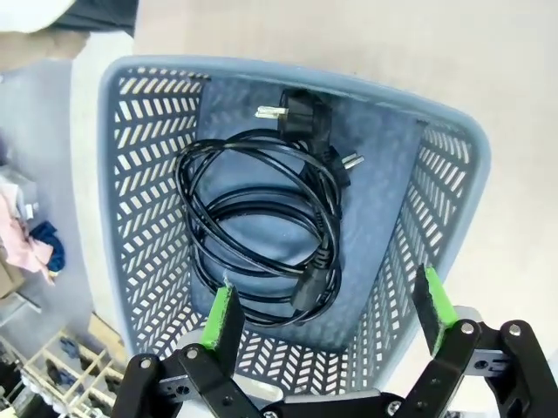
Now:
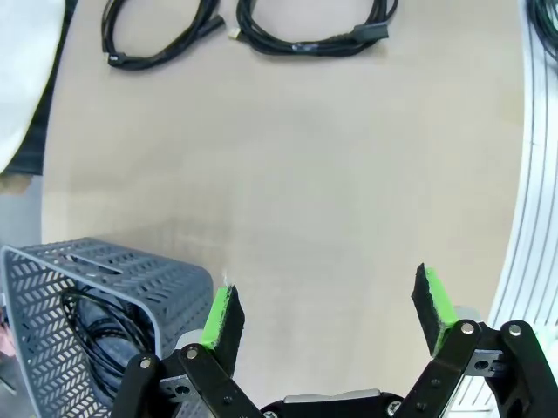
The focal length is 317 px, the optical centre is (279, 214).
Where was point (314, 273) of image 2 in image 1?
[531, 133]
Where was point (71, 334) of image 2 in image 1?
[179, 219]
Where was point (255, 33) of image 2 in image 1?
out of view
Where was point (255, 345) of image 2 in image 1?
hidden
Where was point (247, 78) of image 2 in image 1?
out of view
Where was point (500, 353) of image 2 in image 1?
on the gripper
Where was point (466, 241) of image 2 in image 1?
out of view
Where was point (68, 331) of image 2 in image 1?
[177, 214]
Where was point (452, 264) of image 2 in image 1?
out of view
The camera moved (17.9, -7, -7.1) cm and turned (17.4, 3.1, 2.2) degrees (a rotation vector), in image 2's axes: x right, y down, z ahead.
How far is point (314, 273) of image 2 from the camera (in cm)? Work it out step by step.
In image 1: (531, 133)
Lens distortion: too large to triangulate
Estimated depth ≈ 30.9 cm
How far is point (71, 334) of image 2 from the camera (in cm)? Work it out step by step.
In image 1: (179, 219)
Lens distortion: too large to triangulate
Estimated depth ≈ 35.3 cm
